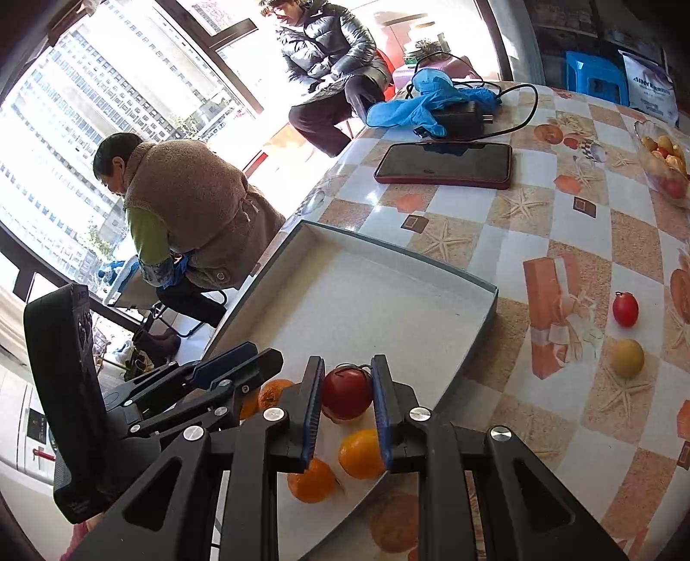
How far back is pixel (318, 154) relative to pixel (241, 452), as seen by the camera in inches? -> Approx. 61.1 in
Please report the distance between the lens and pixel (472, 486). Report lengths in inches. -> Approx. 4.9 in
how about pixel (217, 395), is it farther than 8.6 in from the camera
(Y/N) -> N
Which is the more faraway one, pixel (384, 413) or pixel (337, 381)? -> Pixel (337, 381)
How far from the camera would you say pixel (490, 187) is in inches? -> Approx. 8.7 in
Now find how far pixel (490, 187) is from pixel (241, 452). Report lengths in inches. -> Approx. 11.0 in
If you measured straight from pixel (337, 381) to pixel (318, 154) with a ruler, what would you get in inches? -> Approx. 71.1 in
